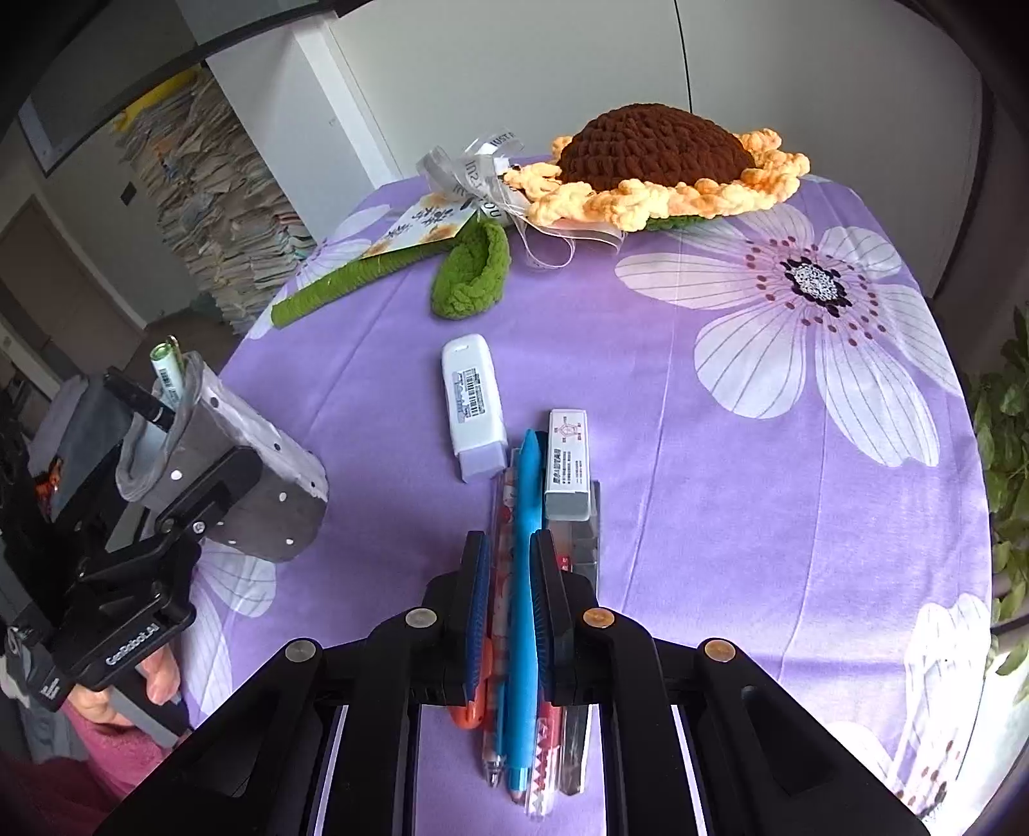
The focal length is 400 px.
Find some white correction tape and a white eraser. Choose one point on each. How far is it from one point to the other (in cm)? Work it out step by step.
White correction tape: at (473, 405), depth ≈ 18.0 cm
White eraser: at (566, 463), depth ≈ 14.9 cm
Gap across the image ≈ 4.5 cm
Depth gap = 18.0 - 14.9 = 3.1 cm
Total distance = sqrt(gap across the image^2 + depth gap^2) = sqrt(4.5^2 + 3.1^2) = 5.5 cm
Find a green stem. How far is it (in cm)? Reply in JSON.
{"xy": [348, 283], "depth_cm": 28.2}
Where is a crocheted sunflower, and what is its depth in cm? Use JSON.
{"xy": [656, 167], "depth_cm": 17.6}
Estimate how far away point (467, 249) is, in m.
0.255
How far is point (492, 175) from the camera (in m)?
0.211
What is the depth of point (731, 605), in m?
0.122
